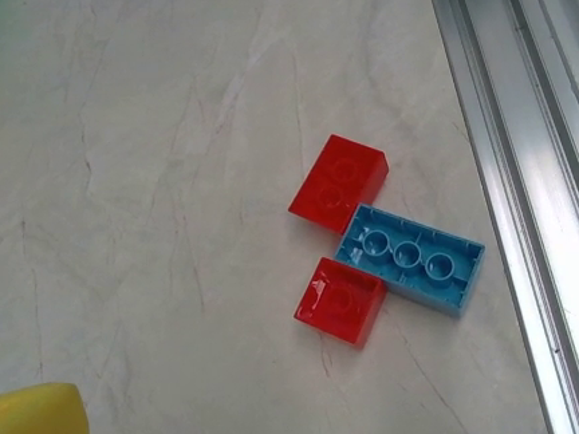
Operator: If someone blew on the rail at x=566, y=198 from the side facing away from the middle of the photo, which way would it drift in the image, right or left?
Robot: Left
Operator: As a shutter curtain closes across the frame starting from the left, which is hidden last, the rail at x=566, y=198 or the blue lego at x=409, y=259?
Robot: The rail
